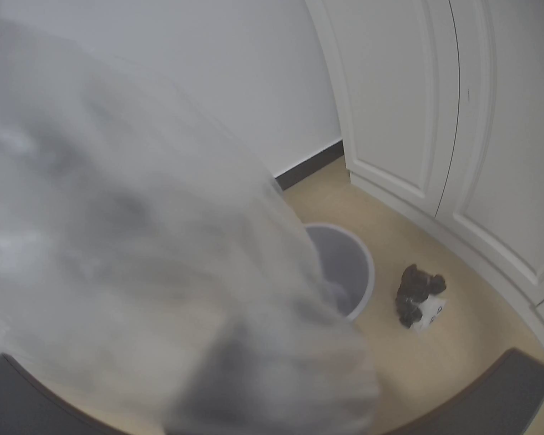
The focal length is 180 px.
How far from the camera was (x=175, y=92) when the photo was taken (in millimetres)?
488

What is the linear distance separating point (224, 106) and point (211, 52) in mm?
204

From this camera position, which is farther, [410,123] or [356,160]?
[356,160]

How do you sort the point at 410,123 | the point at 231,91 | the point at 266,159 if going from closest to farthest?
the point at 410,123, the point at 231,91, the point at 266,159

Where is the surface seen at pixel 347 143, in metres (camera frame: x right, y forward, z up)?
(0.287, 0.640, 0.273)

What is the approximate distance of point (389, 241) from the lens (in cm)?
55.5

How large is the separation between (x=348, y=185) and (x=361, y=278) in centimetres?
55.7

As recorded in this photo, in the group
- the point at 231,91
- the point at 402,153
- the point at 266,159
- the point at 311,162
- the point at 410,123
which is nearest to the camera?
the point at 410,123

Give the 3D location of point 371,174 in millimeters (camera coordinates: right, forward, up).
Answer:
(363, 621, 152)

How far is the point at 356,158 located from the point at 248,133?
43.6 cm

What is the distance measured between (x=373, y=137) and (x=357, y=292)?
0.453m

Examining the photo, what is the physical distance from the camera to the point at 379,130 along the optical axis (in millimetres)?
475

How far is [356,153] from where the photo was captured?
63.8 centimetres

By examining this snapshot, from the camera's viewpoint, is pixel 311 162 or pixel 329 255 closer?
pixel 329 255

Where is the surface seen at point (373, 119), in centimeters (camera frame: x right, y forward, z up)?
(30.4, 46.9, 28.3)

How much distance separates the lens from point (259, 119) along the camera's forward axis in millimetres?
683

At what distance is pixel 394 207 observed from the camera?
61.7cm

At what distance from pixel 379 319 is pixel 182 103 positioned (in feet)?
2.891

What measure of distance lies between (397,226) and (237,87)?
758 millimetres

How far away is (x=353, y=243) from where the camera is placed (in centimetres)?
34.6

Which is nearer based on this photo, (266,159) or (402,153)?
(402,153)

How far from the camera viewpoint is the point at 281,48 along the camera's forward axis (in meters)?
0.555

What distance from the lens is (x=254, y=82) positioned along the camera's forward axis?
596 millimetres
